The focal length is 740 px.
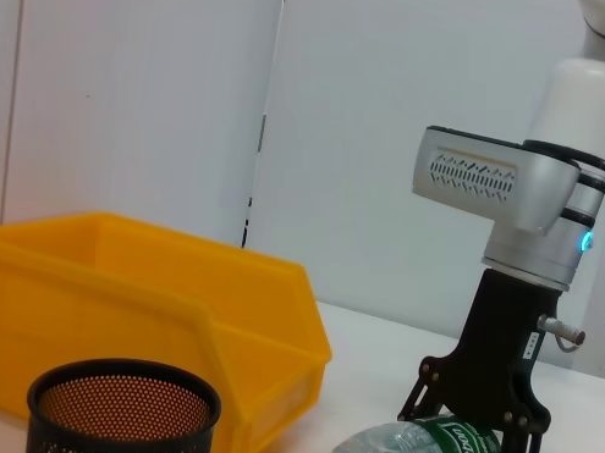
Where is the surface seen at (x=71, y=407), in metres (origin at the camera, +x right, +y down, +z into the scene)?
(-0.108, 0.085, 0.352)

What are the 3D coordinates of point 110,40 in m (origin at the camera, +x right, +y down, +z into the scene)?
(-0.146, -0.142, 0.581)

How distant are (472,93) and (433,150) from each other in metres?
0.37

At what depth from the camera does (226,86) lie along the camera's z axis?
30.70 inches

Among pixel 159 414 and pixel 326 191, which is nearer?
pixel 159 414

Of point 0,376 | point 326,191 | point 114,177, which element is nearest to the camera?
point 0,376

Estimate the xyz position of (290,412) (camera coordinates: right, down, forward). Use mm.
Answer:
(-8, 124, 495)

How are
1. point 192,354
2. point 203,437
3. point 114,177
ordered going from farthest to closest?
1. point 114,177
2. point 192,354
3. point 203,437

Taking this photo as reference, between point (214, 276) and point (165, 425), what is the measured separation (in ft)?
0.68

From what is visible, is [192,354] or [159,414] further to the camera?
[192,354]

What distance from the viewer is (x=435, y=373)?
491 millimetres

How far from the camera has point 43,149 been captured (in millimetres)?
541

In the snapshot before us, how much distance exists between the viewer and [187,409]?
360 mm

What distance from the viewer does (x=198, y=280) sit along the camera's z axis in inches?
22.46

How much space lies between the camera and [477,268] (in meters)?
0.83

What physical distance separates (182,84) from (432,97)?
28.0cm

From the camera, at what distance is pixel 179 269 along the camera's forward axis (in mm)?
577

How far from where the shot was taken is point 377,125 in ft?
2.77

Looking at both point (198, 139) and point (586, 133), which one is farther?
point (198, 139)

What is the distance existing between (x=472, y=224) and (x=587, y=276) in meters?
0.13

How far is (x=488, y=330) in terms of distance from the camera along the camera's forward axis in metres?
0.47

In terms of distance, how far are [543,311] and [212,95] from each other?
1.394ft

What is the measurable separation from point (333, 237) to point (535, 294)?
441mm
